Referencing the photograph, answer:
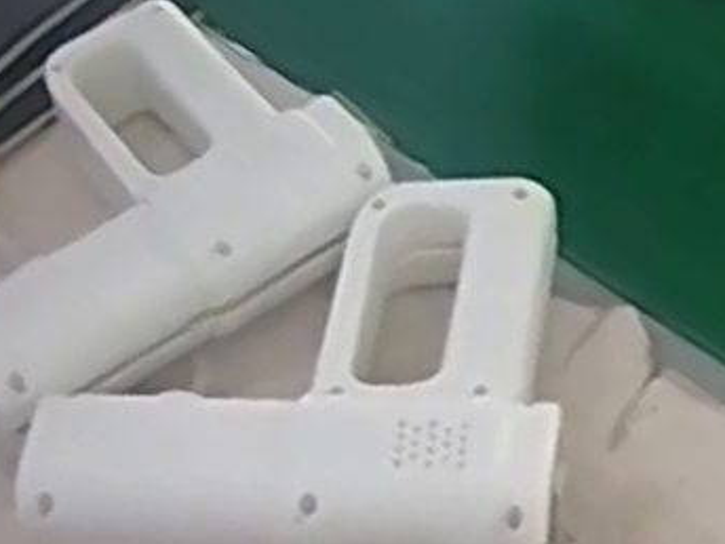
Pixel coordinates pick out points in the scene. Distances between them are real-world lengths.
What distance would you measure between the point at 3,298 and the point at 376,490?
19.5 centimetres

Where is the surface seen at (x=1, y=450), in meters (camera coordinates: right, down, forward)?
(-0.149, 0.073, 0.620)

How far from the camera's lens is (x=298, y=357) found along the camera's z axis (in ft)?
2.242

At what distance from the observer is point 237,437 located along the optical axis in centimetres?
58.2

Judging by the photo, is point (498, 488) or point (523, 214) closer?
point (498, 488)

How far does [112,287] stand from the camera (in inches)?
25.78

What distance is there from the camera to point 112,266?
2.167ft

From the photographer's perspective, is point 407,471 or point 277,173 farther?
point 277,173

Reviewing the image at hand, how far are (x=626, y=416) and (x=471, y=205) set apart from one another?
0.379ft

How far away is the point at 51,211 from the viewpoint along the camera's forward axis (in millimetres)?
808

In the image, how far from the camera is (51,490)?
0.578 m

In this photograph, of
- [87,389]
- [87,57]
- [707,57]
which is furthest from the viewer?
[707,57]

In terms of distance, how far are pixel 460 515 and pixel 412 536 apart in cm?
2.0

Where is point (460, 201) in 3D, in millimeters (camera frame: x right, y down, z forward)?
(44, -32, 676)

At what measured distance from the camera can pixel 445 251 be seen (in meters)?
0.694

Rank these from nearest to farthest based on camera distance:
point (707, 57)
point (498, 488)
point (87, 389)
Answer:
point (498, 488) < point (87, 389) < point (707, 57)

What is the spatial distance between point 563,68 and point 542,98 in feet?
0.115

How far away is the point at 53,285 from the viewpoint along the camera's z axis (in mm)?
653

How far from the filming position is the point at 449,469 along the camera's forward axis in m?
0.564

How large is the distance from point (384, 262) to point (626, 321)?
112 millimetres

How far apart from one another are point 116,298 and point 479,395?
0.166 m

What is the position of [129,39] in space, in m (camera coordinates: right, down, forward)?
(-0.120, -0.120, 0.783)
